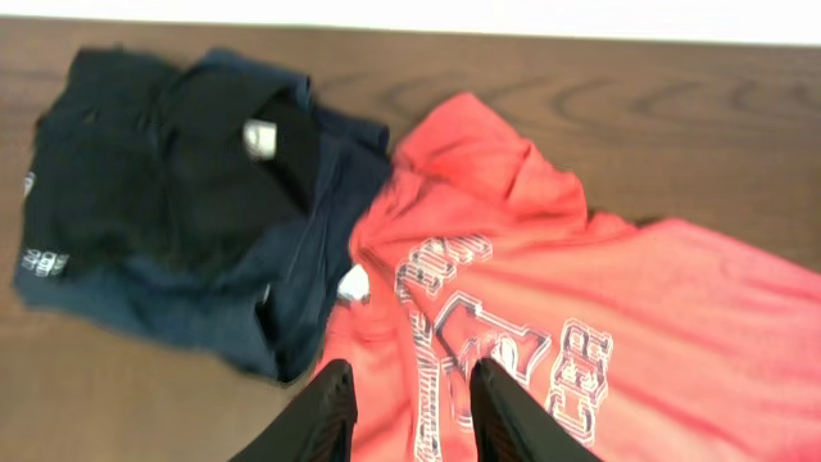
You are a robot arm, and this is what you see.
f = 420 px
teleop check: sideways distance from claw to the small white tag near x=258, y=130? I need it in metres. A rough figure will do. left: 0.13
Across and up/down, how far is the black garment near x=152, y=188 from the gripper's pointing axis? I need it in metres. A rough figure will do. left: 0.19, then down: 0.03
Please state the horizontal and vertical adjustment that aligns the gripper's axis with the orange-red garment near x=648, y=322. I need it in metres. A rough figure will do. right: 0.24, then down: 0.20
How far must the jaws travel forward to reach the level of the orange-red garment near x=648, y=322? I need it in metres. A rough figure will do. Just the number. 0.27
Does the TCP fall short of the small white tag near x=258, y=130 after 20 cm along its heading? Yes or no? yes
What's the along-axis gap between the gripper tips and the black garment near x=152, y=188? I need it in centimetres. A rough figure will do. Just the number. 21
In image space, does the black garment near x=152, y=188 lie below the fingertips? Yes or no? no
